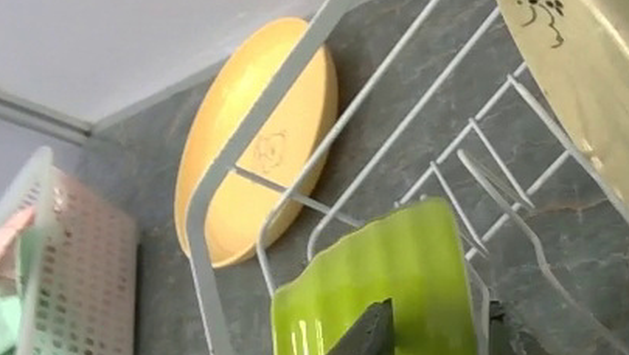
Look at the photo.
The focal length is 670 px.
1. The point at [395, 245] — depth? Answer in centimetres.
16.4 cm.
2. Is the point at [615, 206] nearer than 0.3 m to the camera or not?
Yes.
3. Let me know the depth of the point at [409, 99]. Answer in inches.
16.8 in.
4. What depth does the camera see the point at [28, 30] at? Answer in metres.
0.777 m.
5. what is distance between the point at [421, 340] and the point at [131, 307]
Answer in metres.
0.531 m.
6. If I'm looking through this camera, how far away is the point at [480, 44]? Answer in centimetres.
38.8 cm.
